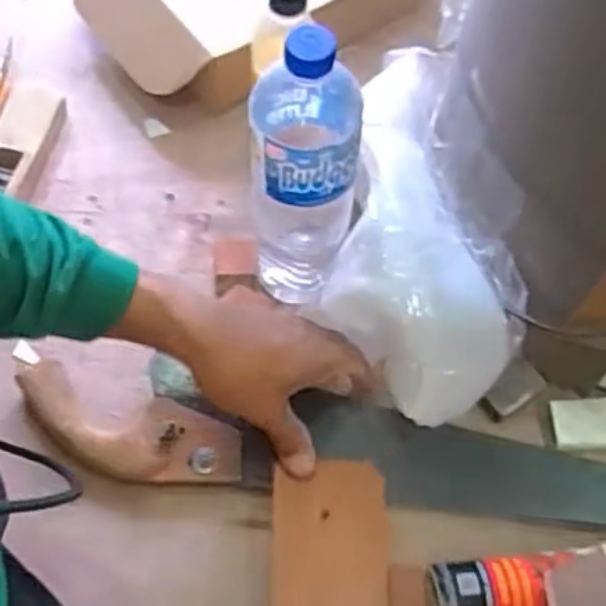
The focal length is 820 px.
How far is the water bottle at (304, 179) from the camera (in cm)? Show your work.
Opposite edges: (304, 22), (304, 303)
True span ≈ 20.8 cm
Span in pixels = 303 − 22 = 281 px
Depth = focal length × true span ÷ span in pixels = 820 × 20.8 ÷ 281 = 60.7 cm
